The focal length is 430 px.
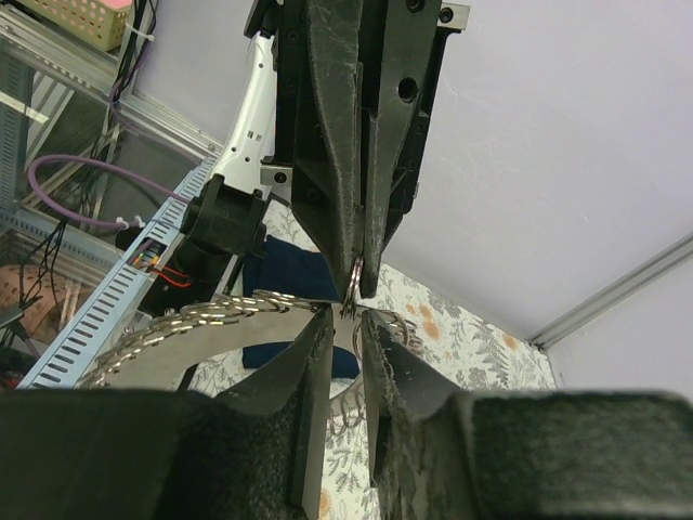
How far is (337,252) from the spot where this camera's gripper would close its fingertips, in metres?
0.02

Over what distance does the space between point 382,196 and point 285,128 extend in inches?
2.83

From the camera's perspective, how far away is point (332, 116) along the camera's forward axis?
6.15 inches

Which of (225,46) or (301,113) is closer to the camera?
(301,113)

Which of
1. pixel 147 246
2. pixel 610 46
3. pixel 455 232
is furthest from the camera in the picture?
pixel 455 232

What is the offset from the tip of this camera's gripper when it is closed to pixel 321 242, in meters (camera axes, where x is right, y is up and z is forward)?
(-0.012, 0.028, 0.034)

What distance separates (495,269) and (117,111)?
0.78 m

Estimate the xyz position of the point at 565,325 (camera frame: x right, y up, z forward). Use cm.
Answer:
(49.5, -13.9, 96.8)

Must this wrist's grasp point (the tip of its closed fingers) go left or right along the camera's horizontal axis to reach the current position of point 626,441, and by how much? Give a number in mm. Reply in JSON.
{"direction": "right", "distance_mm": 22}

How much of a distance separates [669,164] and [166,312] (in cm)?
83.1

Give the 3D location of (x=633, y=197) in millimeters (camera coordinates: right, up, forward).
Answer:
(519, 123, 767)

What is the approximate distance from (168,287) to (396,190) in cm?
40.6

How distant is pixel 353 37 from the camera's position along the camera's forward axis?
0.516 feet

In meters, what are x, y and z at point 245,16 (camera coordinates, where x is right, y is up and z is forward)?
(-0.160, 0.377, 0.638)

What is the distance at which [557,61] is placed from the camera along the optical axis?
2.105 feet

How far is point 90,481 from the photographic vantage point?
3.0 cm

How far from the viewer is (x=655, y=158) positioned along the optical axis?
0.72m

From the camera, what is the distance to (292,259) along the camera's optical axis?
0.64 meters

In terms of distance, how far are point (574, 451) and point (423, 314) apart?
78.0cm

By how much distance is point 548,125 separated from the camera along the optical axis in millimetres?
703

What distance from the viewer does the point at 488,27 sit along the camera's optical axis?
624 mm

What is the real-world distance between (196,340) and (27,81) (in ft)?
2.72

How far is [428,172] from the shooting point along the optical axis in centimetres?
78.4

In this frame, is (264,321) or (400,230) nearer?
(264,321)

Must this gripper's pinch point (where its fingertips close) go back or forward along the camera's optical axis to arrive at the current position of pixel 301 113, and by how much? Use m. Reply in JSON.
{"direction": "forward", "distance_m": 0.032}

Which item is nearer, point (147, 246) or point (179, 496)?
point (179, 496)

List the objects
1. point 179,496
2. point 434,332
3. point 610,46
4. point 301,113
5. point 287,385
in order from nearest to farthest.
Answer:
point 179,496 < point 287,385 < point 301,113 < point 610,46 < point 434,332
